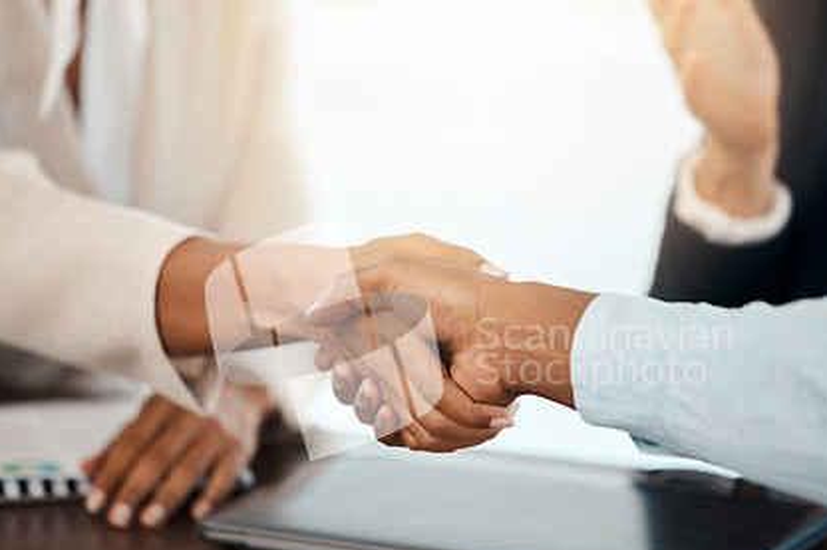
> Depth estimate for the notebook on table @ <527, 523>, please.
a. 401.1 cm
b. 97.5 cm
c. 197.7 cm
b.
